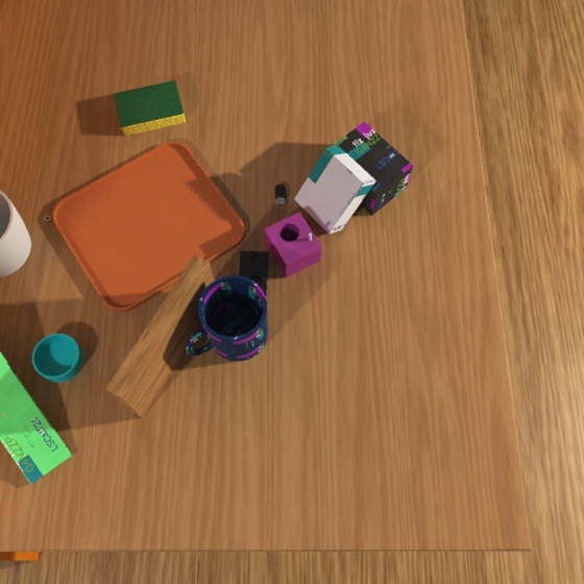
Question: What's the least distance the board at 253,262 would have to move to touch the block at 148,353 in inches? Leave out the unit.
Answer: 1.2

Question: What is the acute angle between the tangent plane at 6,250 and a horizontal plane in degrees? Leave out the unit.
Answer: 87

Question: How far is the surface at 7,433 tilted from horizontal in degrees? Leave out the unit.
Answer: 16

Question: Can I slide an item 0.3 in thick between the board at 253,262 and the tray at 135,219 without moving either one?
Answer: yes

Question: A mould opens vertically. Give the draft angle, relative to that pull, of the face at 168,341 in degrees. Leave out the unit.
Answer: 0

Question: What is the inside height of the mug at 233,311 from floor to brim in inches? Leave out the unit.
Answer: 4.1

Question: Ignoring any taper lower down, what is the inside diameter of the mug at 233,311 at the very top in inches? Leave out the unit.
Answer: 3.2

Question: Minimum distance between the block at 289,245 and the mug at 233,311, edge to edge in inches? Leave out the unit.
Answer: 2.7

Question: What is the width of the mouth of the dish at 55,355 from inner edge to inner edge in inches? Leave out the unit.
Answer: 2.4

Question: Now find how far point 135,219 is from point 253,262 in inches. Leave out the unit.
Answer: 8.0

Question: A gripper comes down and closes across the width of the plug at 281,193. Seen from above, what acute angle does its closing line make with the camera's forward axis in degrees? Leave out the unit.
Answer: 88

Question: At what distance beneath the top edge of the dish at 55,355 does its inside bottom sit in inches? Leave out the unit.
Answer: 0.9

